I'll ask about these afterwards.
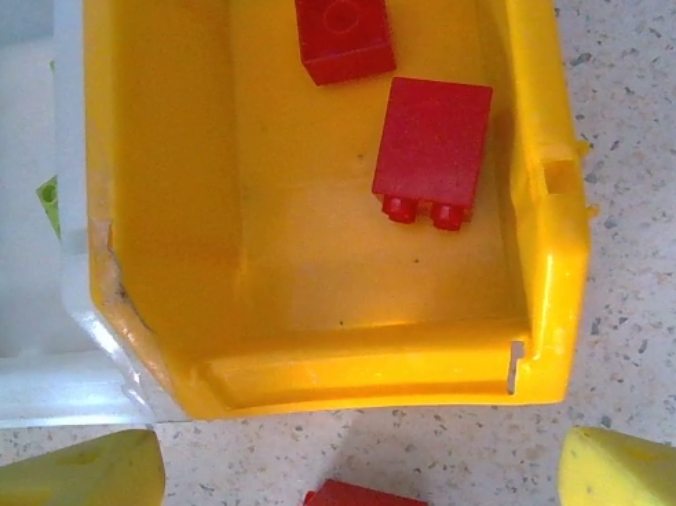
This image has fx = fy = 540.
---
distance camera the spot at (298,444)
20.4 cm
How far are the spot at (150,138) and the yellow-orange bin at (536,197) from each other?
11.1 cm
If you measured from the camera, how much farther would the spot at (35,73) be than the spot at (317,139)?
3.2 cm
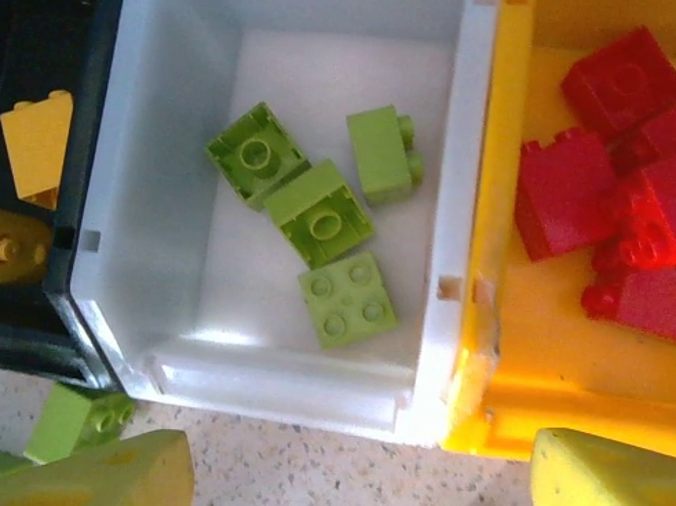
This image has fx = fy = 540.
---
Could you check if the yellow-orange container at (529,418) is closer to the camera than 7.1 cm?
No
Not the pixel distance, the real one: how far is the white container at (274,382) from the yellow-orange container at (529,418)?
8.8 cm
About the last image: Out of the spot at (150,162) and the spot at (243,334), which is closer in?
The spot at (150,162)
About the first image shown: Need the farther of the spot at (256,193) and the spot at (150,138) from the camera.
The spot at (256,193)
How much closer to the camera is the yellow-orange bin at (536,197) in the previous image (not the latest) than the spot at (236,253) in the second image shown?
12.4 cm
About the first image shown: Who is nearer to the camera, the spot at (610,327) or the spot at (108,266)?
The spot at (108,266)
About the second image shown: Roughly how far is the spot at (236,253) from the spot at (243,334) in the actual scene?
3.6 cm
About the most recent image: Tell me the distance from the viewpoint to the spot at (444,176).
15.6 cm
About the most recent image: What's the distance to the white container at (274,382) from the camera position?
19.2 cm
